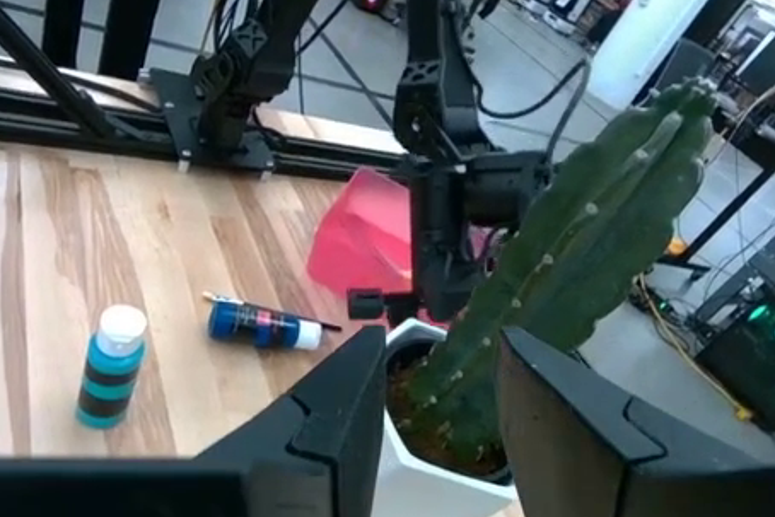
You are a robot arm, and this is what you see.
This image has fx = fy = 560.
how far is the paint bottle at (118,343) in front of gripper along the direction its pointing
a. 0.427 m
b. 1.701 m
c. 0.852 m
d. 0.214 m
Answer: d
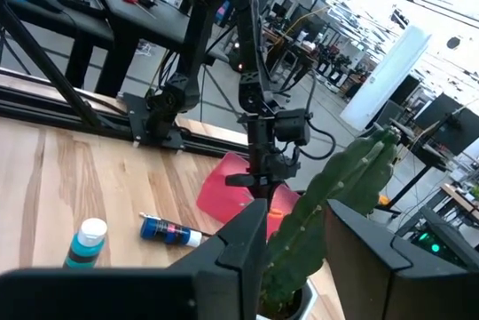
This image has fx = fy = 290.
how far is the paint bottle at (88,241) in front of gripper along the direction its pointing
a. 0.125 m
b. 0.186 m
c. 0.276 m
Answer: b
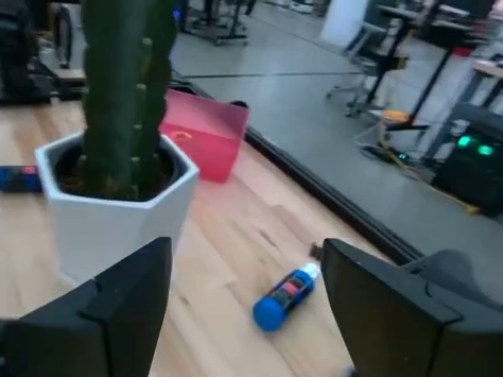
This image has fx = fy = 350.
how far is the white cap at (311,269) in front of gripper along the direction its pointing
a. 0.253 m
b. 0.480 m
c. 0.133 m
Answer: a
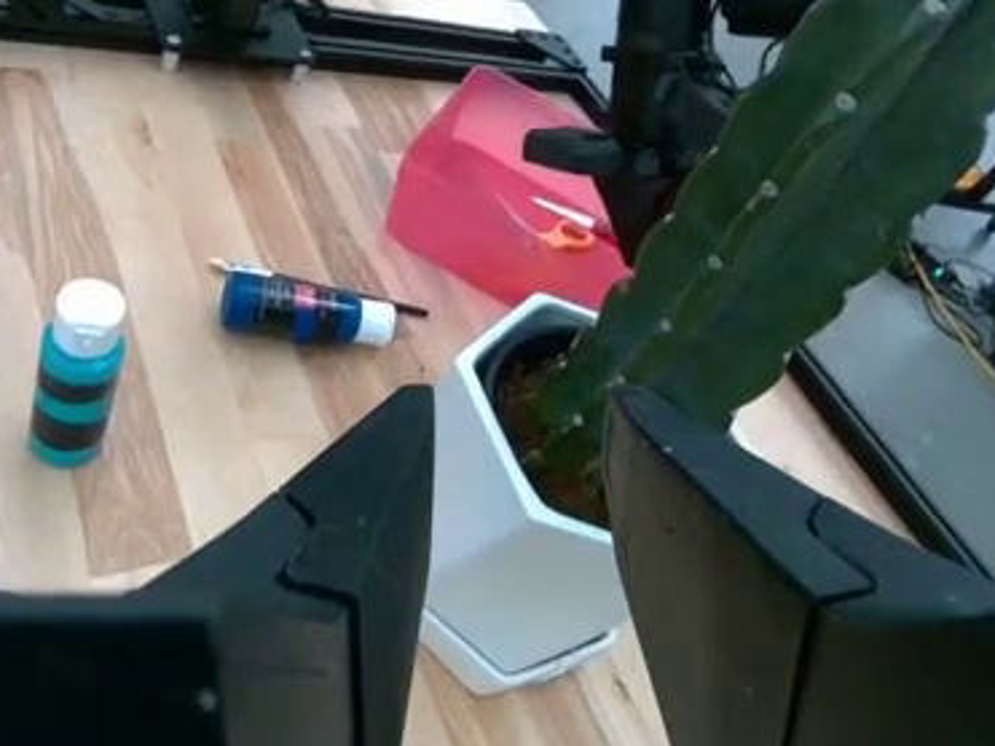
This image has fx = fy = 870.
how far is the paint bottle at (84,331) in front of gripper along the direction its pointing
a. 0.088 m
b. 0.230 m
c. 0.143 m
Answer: b
